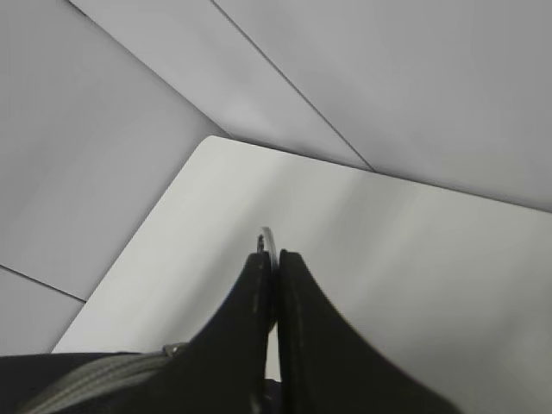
What is the depth separation between the spot at (367, 366) and the spot at (173, 74), the farther of the two? Roughly is fine. Spell it out.
Forty-eight centimetres.

What is the depth separation between the spot at (241, 365) and the spot at (446, 60), the farther of the two? Roughly is fine. Spell it out.
Eleven centimetres.

what is distance between the spot at (446, 60) and the spot at (344, 132)
Roughly is fine. Spell it out.
Fifteen centimetres.

